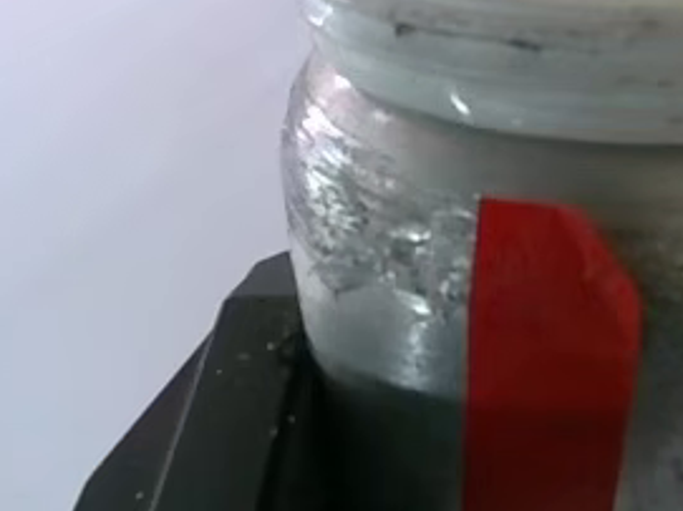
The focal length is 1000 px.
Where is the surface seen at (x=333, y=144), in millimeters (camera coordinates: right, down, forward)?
(0, -7, 64)

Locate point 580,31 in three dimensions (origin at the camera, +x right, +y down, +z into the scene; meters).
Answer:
(0.013, -0.012, 0.053)

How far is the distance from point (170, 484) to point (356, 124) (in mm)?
25

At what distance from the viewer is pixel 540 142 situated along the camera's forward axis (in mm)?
56

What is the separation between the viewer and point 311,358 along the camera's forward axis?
73mm

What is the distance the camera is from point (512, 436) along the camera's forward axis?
0.200 ft

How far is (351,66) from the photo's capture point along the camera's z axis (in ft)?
0.203

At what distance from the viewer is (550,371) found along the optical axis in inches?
2.31

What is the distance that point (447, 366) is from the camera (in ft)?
0.202

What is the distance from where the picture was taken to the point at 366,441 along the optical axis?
2.72 inches

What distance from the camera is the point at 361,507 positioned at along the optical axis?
0.073 m

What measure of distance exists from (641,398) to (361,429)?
0.020 m

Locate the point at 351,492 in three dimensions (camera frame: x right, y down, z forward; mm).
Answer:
(1, 17, 74)

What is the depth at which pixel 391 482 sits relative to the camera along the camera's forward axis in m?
0.069
